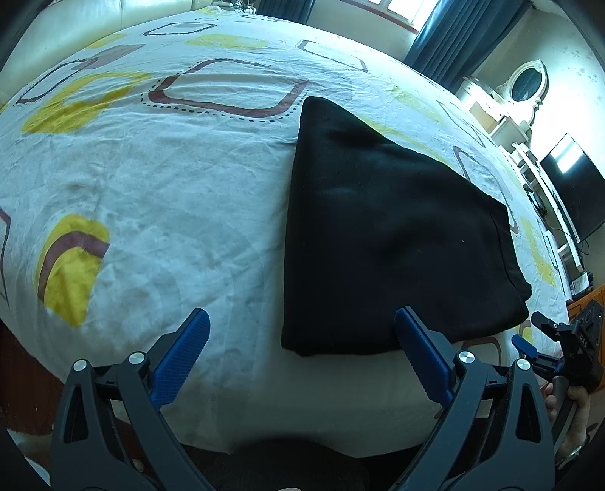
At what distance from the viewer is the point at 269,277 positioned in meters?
0.149

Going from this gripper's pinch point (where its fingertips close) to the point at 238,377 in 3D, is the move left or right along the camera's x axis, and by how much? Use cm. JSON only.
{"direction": "left", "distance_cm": 3.6}

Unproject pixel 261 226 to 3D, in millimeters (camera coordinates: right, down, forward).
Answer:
(-29, -13, 166)

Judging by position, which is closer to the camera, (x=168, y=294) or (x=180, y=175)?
(x=168, y=294)

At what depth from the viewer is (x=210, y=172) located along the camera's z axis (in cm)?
17.8

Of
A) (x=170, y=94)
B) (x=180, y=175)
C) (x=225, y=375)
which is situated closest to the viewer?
(x=225, y=375)

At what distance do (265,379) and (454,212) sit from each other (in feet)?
0.765

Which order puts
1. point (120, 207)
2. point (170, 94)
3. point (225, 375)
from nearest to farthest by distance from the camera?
point (225, 375) → point (120, 207) → point (170, 94)

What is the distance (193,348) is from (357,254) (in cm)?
11.1

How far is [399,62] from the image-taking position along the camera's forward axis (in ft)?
3.305

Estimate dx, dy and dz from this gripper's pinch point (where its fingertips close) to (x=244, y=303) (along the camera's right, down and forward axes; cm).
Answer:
(-3.5, 0.1, 0.5)

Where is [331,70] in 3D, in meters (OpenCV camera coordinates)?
(0.074, -0.427, 0.450)

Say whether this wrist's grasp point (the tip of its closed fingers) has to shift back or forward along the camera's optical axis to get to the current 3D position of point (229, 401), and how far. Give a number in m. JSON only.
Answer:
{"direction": "back", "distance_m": 0.025}

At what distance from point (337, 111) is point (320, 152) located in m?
0.093

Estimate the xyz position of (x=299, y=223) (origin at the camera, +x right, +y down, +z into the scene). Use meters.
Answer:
(-0.002, -0.014, 0.152)

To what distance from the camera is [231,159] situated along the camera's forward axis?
19.2cm

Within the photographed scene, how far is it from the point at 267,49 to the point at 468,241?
635 millimetres

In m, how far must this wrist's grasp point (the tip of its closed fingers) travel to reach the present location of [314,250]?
0.034

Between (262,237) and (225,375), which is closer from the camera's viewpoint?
(225,375)

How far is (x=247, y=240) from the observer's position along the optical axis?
15.7 centimetres

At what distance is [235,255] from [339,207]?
81 millimetres

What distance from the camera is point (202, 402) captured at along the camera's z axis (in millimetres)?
99

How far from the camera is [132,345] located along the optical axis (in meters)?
0.101

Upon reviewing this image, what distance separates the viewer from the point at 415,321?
0.097 meters

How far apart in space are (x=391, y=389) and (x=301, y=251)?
0.404 ft

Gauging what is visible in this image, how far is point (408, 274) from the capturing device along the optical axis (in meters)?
0.150

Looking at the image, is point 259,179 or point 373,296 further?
point 259,179
